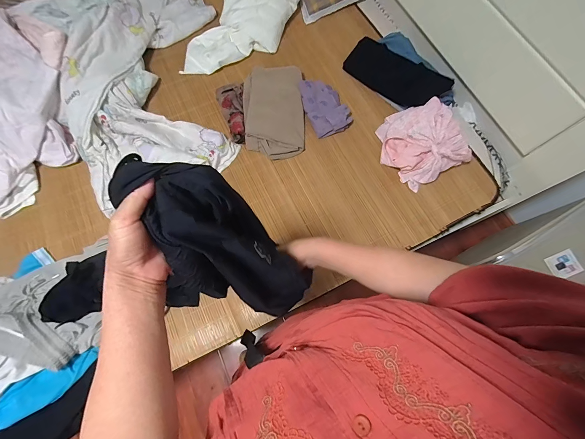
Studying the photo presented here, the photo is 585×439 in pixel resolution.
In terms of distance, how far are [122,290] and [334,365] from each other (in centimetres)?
22.2

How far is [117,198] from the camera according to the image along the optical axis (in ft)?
0.97

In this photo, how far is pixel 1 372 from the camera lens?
0.73m

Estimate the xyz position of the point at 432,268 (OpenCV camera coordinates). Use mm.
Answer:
(192, 67, 389)

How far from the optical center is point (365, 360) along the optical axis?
9.61 inches

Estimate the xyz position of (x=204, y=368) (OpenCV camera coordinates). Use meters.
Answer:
(-0.351, 0.595, 1.140)

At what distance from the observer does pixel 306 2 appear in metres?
1.17

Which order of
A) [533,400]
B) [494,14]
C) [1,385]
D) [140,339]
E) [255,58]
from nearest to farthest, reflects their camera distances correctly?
[533,400]
[140,339]
[1,385]
[494,14]
[255,58]

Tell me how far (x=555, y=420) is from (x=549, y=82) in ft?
3.33

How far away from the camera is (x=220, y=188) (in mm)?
332

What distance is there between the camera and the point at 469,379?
194 mm

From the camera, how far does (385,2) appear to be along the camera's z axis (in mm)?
1186

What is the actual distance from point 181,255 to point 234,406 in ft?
0.51

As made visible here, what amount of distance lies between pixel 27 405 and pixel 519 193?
1.57 metres

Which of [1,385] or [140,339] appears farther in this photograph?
[1,385]

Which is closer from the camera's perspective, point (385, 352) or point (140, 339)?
point (385, 352)

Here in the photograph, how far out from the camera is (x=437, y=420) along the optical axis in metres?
0.19

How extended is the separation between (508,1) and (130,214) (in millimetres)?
1081

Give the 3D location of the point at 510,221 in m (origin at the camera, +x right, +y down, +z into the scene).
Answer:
(0.874, 0.007, 1.141)

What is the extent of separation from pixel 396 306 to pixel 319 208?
26.73 inches

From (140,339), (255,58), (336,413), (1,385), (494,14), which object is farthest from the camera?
(255,58)

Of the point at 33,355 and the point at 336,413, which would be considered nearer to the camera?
the point at 336,413

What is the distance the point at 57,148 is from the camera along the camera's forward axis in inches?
37.20
